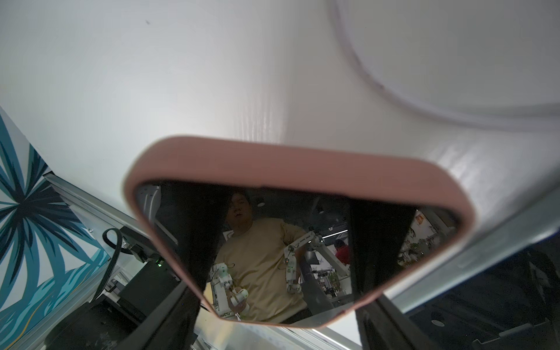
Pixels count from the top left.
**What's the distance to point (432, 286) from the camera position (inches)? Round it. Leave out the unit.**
4

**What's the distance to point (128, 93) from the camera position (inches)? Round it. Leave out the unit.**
5

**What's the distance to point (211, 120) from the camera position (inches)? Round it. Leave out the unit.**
4

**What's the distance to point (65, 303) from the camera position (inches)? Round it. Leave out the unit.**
19

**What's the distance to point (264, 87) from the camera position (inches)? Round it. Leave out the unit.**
4

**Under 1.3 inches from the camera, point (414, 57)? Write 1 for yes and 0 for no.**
0

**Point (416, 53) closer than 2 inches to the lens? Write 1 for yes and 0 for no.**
0

